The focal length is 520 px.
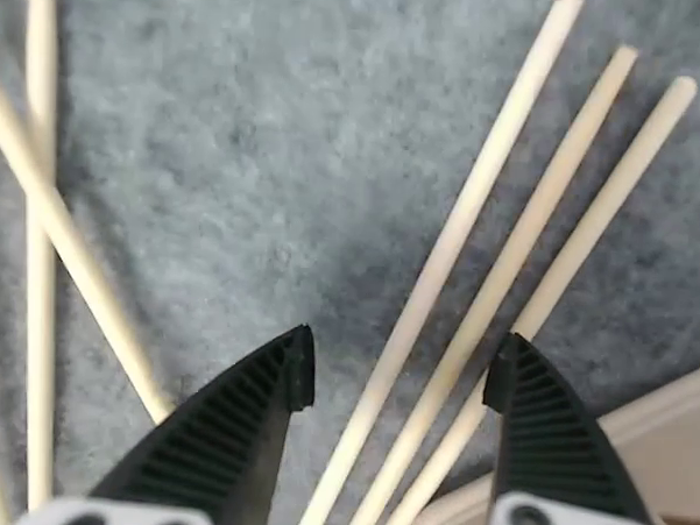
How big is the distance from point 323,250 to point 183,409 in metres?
0.052

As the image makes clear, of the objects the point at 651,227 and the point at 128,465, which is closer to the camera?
the point at 128,465

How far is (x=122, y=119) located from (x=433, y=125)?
74mm

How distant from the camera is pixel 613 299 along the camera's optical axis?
0.437 feet

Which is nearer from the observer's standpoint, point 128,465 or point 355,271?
point 128,465

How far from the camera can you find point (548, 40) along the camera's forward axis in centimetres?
12.5

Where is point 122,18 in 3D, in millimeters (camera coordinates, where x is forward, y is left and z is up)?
(124, 53, 57)

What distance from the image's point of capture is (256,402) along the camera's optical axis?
0.336 ft

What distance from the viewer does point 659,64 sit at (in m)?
0.126

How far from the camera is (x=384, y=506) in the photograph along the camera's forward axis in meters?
0.144

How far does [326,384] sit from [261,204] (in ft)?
0.160

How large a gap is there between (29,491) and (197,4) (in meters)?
0.129

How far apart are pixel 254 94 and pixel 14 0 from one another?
0.195 feet

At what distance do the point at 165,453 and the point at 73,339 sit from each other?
6.2cm

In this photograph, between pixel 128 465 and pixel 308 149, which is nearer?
pixel 128 465

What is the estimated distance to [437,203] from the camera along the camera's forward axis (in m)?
0.130

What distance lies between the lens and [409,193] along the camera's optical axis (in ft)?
0.424

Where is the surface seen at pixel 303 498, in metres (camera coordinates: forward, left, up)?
(0.139, 0.012, -0.062)

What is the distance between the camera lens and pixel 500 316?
0.135 meters

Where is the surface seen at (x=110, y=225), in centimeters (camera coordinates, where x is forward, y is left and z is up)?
(12.9, 5.8, 0.9)

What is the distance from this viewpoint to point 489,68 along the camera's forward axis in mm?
126
